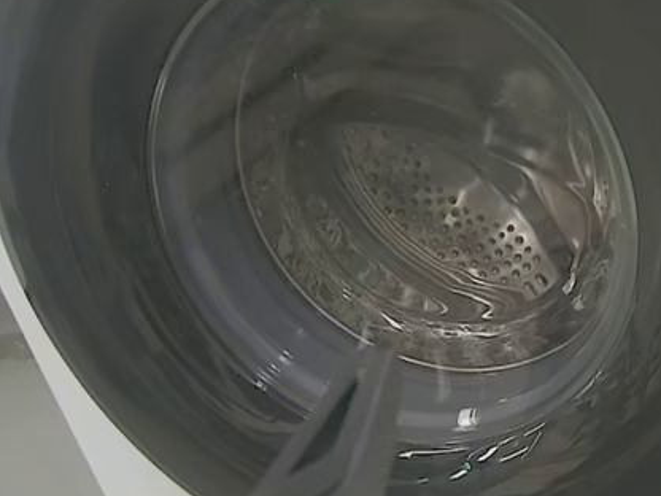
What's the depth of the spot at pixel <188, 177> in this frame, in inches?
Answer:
I'd say 19.7 inches.
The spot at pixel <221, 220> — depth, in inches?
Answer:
Depth: 20.1 inches.
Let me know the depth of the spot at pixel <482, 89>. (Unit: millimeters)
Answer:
Its depth is about 414 millimeters.
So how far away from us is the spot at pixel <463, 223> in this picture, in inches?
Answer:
Maybe 18.4 inches.
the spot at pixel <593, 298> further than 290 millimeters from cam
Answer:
yes
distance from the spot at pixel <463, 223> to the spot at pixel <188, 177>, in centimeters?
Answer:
roughly 16.5 centimeters
